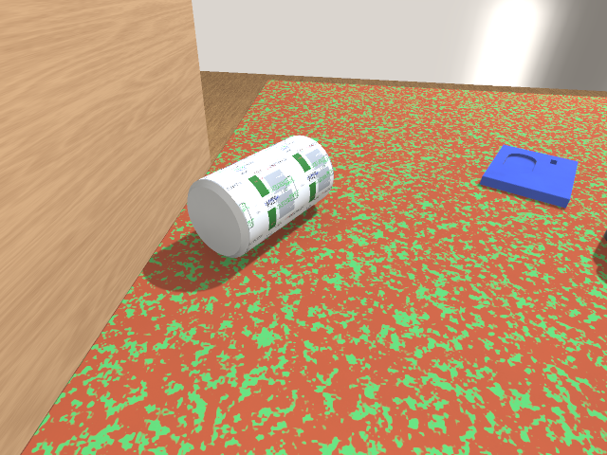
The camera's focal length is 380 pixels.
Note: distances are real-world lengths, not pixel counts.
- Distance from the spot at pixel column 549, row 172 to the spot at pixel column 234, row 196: 36.3 cm
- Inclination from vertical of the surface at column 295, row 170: 46 degrees
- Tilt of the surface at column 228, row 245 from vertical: 0 degrees
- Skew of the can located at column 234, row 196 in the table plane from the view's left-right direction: 54 degrees
